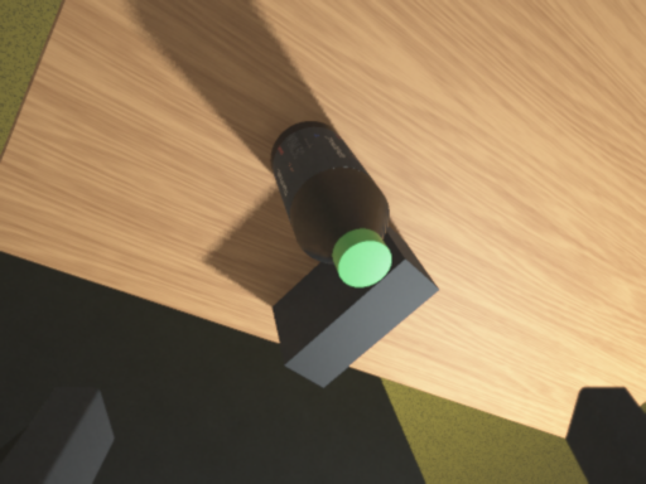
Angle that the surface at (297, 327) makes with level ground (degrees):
90
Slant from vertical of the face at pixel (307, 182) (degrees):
0
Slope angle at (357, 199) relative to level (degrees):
59
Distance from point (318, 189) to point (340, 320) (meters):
0.140
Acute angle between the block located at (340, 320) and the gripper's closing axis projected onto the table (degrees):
42
